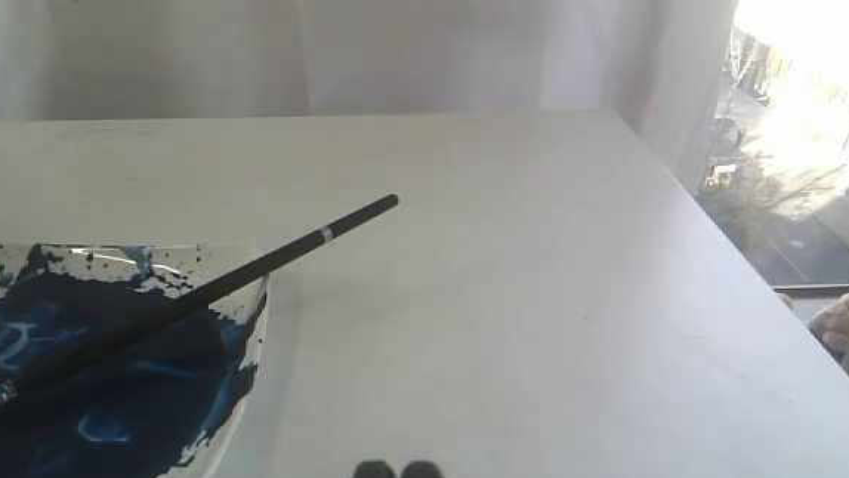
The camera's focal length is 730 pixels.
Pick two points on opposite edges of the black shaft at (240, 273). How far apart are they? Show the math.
Actual size ≈ 25.0 cm
Edge pixels: (15, 387), (396, 196)
Apparent size = √((396 - 15)² + (387 - 196)²) = 426 px
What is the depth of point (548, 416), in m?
0.365
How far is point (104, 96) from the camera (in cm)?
76.4
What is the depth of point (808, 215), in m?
2.029
